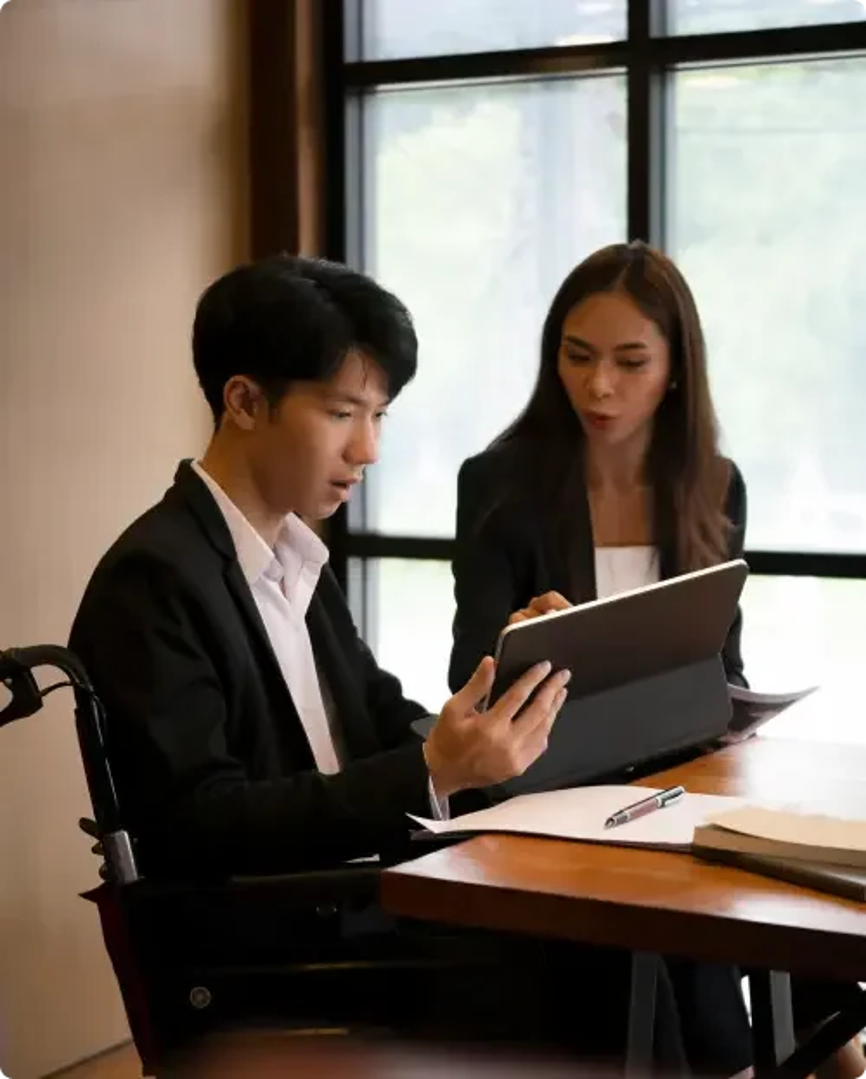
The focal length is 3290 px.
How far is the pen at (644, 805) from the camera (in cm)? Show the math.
Opposite edges: (603, 826), (684, 788)
Actual size parallel to the image plane ≈ 8.2 cm
Size in pixels = √((684 − 603)² + (826 − 788)²) = 89 px
Distance = focal length × actual size / size in pixels = 3290 × 8.2 / 89 = 303.1 cm
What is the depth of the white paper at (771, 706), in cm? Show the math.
Opposite edges: (728, 688), (818, 689)
Actual size parallel to the image plane ≈ 9.3 cm
Size in pixels = √((818 − 728)² + (689 − 688)²) = 90 px
Distance = focal length × actual size / size in pixels = 3290 × 9.3 / 90 = 340.0 cm
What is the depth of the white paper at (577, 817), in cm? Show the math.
Opposite edges: (412, 838), (743, 803)
Actual size parallel to the image plane ≈ 30.4 cm
Size in pixels = √((743 − 412)² + (838 − 803)²) = 333 px
Distance = focal length × actual size / size in pixels = 3290 × 30.4 / 333 = 300.3 cm
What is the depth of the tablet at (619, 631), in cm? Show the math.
Opposite edges: (494, 677), (738, 606)
Actual size parallel to the image plane ≈ 24.2 cm
Size in pixels = √((738 − 494)² + (677 − 606)²) = 254 px
Distance = focal length × actual size / size in pixels = 3290 × 24.2 / 254 = 313.5 cm
